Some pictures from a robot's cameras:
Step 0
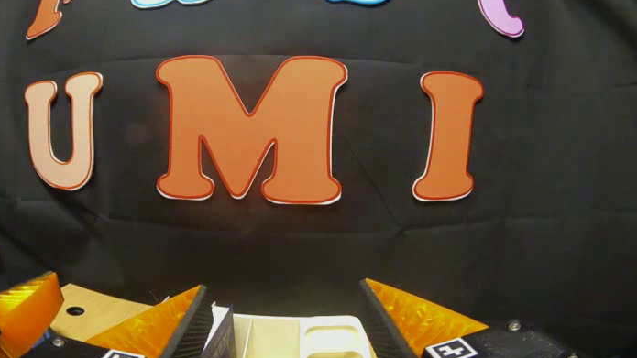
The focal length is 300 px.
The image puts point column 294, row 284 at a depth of 24.2 inches.
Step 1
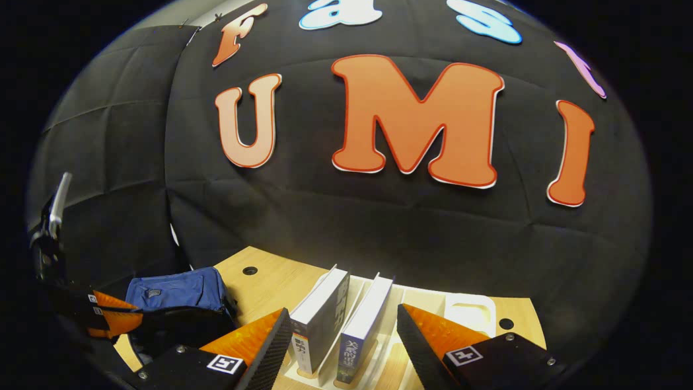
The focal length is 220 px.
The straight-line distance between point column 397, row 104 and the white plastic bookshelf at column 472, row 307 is 18.0 inches.
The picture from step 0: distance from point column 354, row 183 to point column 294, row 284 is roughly 11.3 inches
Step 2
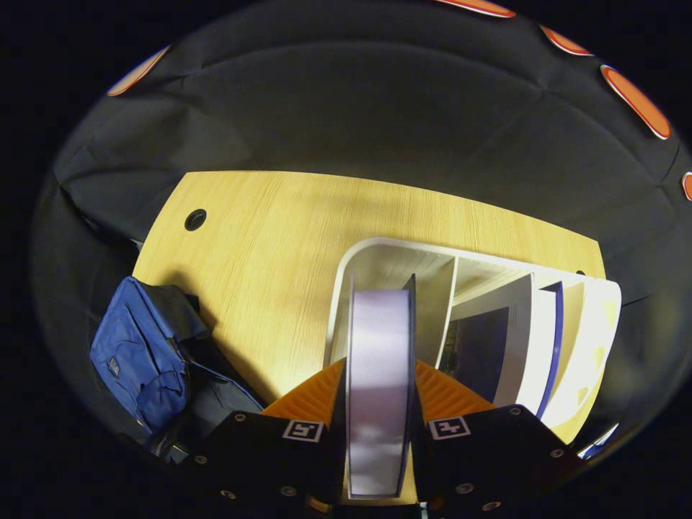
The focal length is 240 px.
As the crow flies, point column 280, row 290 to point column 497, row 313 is 11.1 inches.
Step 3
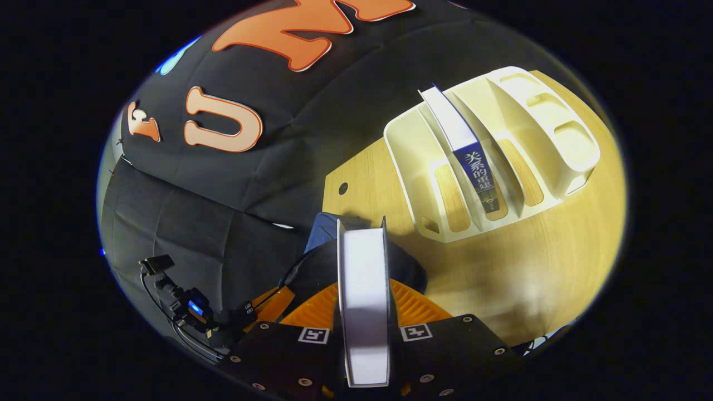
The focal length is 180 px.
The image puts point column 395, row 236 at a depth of 17.3 inches.
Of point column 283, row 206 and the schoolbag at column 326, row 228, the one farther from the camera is point column 283, row 206.
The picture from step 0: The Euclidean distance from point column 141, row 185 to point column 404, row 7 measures 27.3 inches.
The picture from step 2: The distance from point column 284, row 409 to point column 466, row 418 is 3.1 inches.
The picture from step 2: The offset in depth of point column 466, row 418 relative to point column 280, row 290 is -10.6 inches.
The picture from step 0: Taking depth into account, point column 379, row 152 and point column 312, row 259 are 11.0 inches apart.
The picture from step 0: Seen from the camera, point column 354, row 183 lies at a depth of 21.6 inches.
